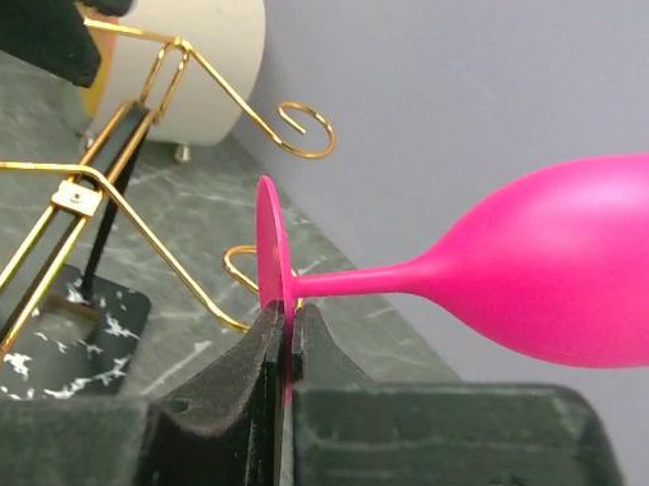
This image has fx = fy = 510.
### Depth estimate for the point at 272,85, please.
0.721 m.

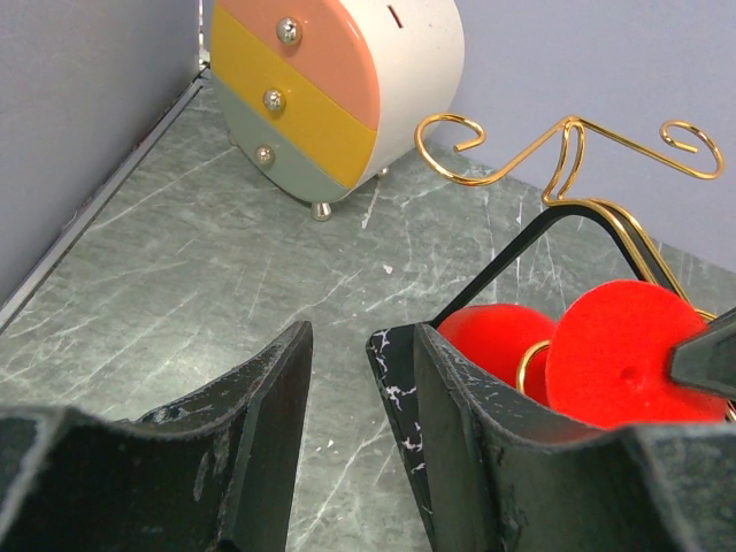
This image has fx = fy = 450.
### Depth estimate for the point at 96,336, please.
0.417 m.

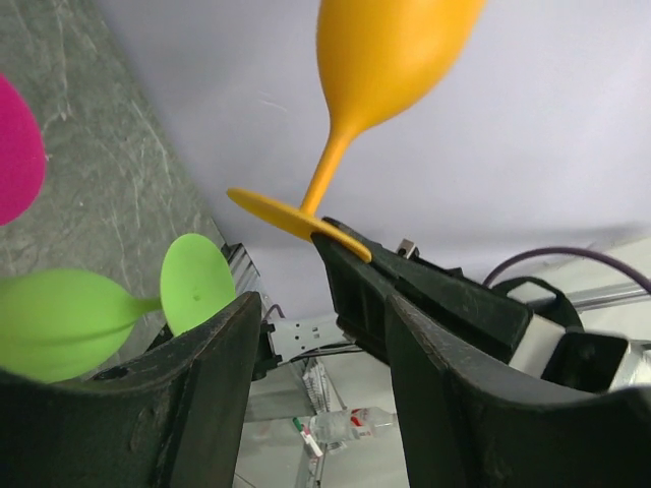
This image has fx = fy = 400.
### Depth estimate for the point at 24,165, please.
0.155 m.

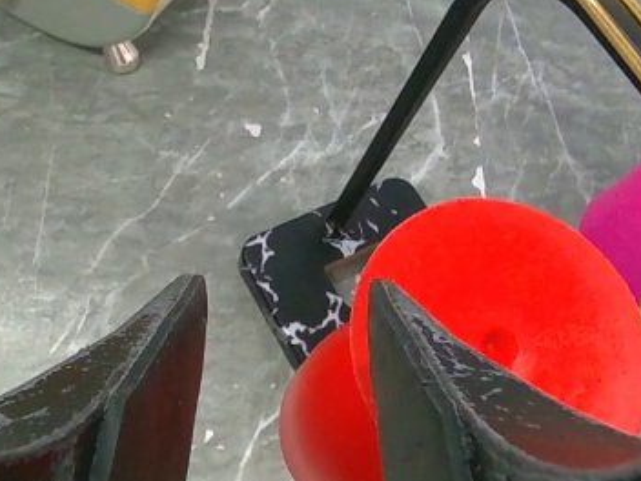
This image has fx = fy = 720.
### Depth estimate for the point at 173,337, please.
0.123 m.

